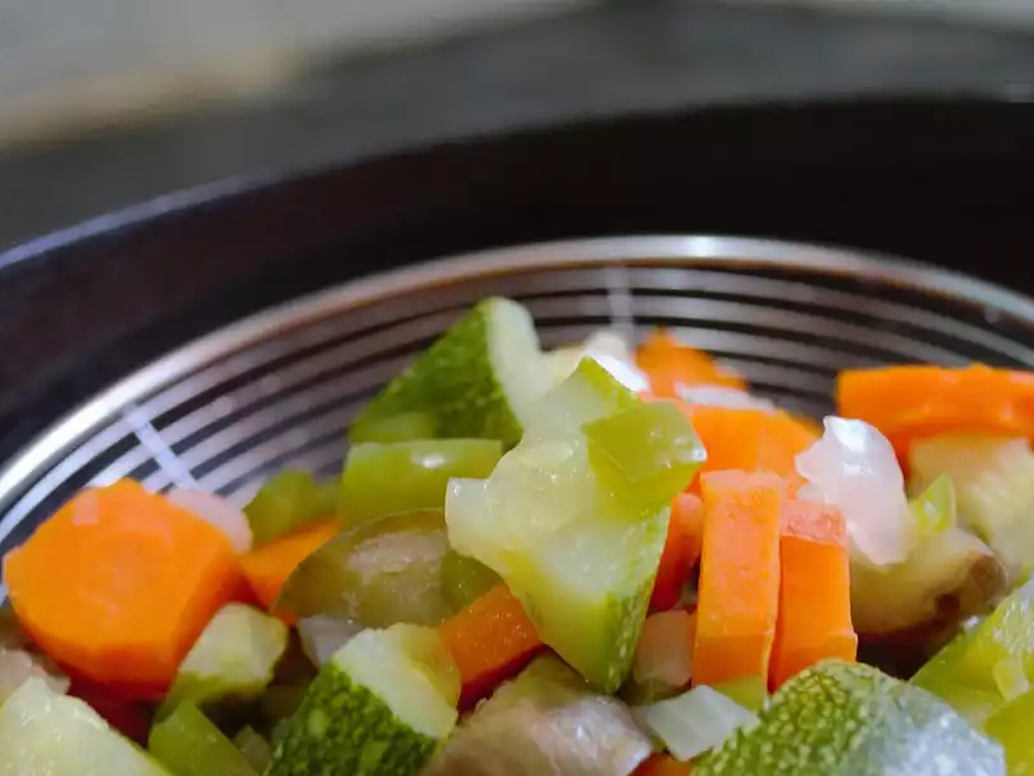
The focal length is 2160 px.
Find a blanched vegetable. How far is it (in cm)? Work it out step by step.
Pixel: (567, 534)
Edge pixels: (541, 401), (606, 690)
Size in the image = sqrt((606 - 541)^2 + (690 - 401)^2) = 296 px
True size: about 2.9 cm
Depth = focal length * true size / size in the image = 2160 * 2.9 / 296 = 21.2 cm
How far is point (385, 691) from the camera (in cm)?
21.0
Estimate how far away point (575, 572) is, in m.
0.21
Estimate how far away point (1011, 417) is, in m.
0.25
